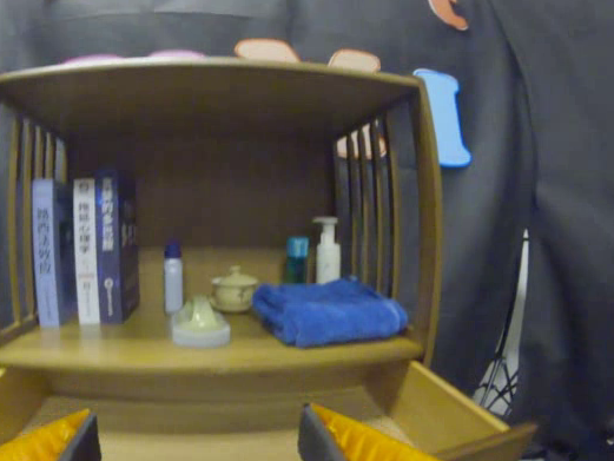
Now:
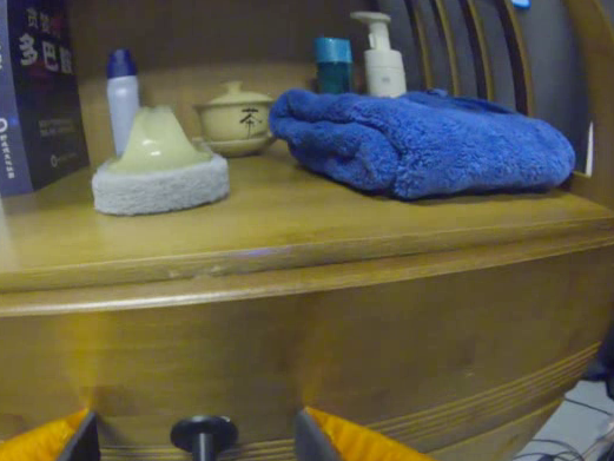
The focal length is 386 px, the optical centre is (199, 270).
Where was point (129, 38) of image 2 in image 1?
[176, 217]
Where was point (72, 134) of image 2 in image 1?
[135, 285]
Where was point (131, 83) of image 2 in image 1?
[178, 264]
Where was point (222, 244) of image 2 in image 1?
[225, 362]
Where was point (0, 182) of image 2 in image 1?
[102, 315]
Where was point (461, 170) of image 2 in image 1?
[325, 335]
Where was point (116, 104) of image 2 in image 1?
[169, 277]
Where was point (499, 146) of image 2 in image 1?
[349, 323]
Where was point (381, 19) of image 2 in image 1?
[330, 222]
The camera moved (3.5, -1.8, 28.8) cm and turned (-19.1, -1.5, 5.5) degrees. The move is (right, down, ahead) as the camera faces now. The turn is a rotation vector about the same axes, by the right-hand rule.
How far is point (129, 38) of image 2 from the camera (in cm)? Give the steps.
In image 1: (176, 217)
Lens distortion: too large to triangulate
Depth by eye ~ 37.4 cm
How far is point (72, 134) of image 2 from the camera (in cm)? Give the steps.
In image 1: (135, 285)
Lens distortion: too large to triangulate
Depth by eye ~ 38.3 cm
